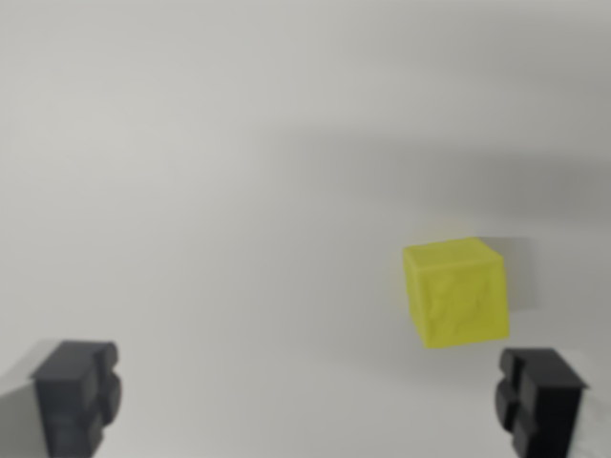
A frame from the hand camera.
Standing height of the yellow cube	49 mm.
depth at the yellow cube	306 mm.
